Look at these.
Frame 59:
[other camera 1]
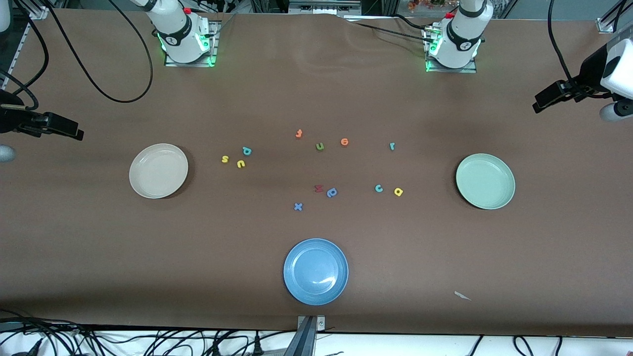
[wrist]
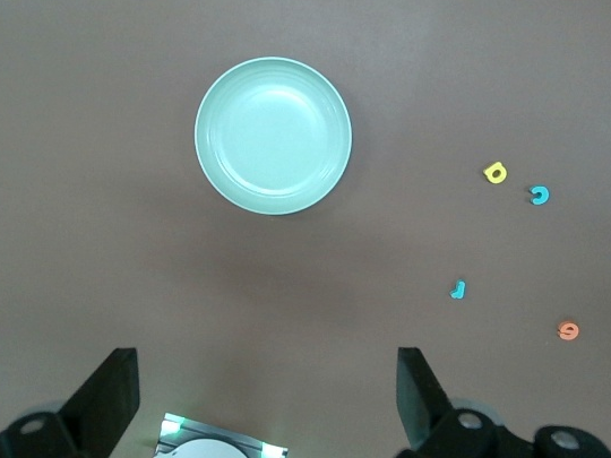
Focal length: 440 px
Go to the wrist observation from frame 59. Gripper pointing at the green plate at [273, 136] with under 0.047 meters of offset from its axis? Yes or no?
no
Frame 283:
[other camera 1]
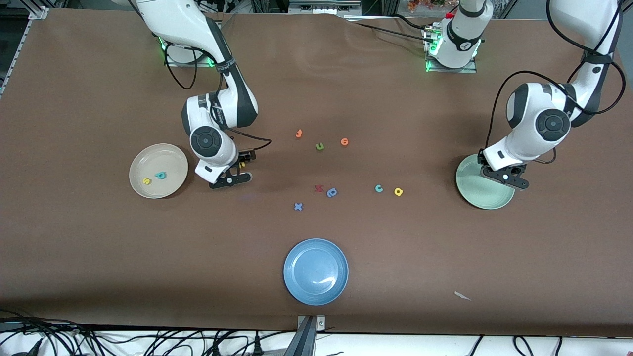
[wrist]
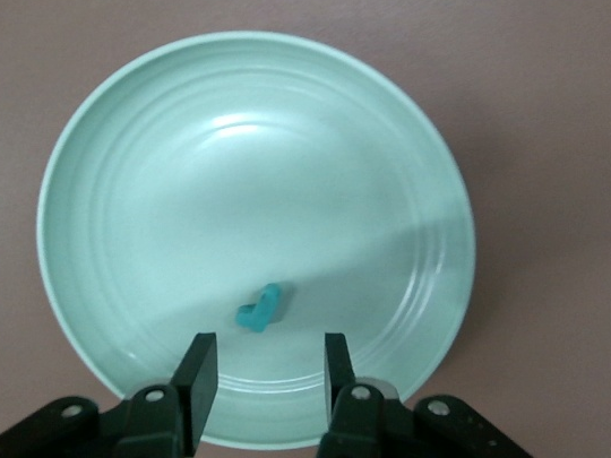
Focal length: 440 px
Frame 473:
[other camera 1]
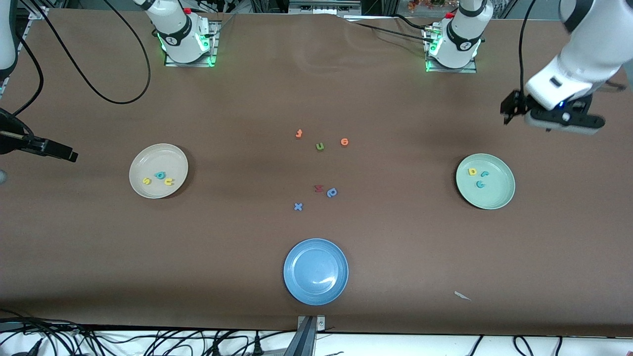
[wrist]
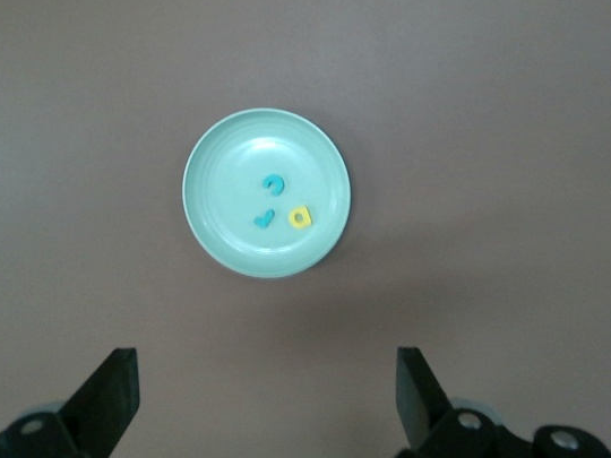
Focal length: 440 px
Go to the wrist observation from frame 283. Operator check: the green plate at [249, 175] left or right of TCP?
left
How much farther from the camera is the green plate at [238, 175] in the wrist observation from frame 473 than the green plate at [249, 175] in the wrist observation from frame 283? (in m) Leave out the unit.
0.319
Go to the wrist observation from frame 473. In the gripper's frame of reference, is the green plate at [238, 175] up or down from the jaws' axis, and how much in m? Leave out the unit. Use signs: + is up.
+0.049
